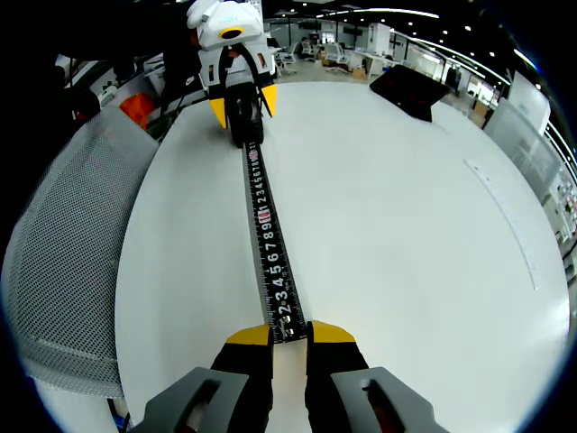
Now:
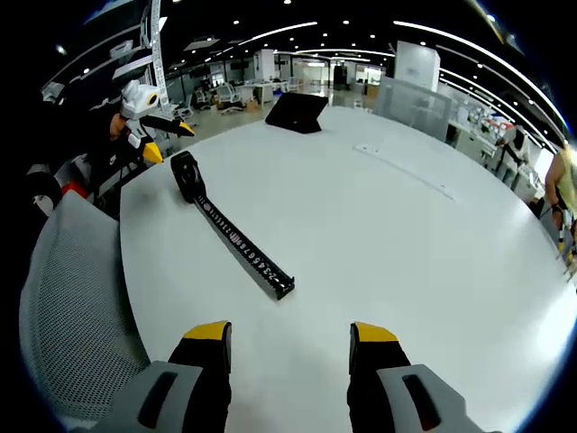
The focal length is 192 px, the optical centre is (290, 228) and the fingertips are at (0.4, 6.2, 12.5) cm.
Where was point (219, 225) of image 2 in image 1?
[253, 190]
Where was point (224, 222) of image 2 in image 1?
[263, 185]
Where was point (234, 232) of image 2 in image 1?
[268, 206]
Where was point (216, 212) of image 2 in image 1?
[261, 167]
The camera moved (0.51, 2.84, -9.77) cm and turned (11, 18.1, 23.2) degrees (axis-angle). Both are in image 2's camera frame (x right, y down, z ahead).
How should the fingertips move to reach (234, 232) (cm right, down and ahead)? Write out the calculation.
Match in image 1: (268, 206)
Lens distortion: small
Corrected for the turn = (268, 206) rotated by (-11, -18.1, -23.2) degrees = (203, 267)
Disparity in y = 267 - 232 = 35 px
Pixels from centre = 267 - 228 = 39 px
Depth = (focal length * move down - pixels from centre * move ahead) / disparity = (192 * 2.84 - 39 * (-9.77)) / 35 = (545.28 - (-381.03)) / 35 = 926.31 / 35 = 26.5 cm
Right of the camera ~ -7.9 cm
Down from the camera ~ 0.5 cm
From the fingertips = (right, down, depth) - fingertips = (-7.9, 0.5, 26.5) - (0.4, 6.2, 12.5) = (-8.3, -5.7, 14.0) cm
Is that point where the fingertips would close? no
